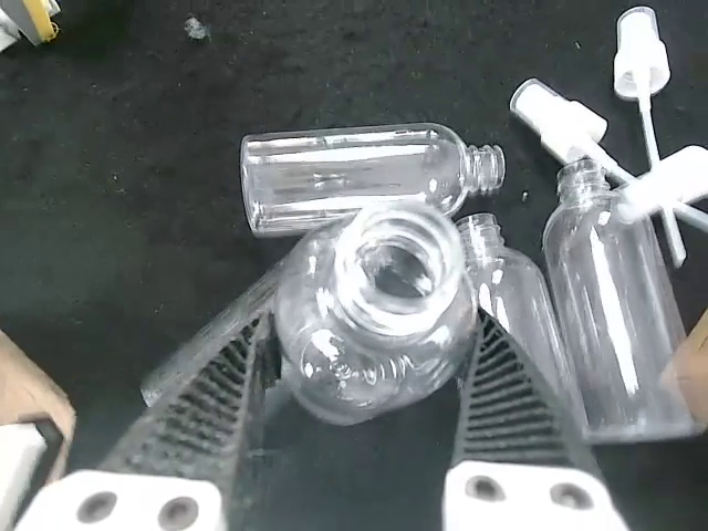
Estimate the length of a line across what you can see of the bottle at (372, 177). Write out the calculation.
Real size ≈ 11.2 cm
Edge pixels: (243, 187), (503, 167)
Size in the image = sqrt((503 - 243)^2 + (187 - 167)^2) = 261 px
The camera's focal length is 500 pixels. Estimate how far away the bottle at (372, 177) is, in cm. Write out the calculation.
Distance from the camera = focal length * real size / size in the image = 500 * 11.2 / 261 = 21.5 cm
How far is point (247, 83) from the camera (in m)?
0.260
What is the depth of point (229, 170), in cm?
24.6
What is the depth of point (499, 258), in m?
0.203
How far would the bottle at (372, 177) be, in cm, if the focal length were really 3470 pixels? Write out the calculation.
Distance from the camera = focal length * real size / size in the image = 3470 * 11.2 / 261 = 148.9 cm
